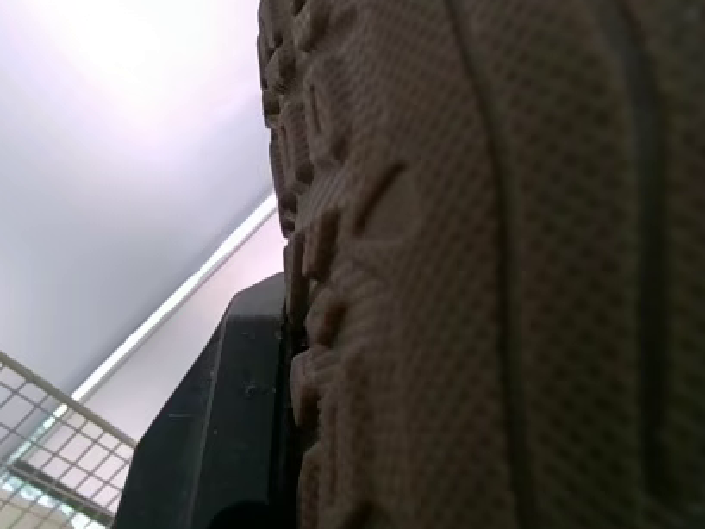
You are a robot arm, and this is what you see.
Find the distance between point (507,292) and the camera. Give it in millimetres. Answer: 62
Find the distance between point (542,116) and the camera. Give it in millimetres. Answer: 63
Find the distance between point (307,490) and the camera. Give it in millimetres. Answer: 70
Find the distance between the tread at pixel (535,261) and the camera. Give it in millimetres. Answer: 62
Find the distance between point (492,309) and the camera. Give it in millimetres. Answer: 63
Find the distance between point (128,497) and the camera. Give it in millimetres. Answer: 71
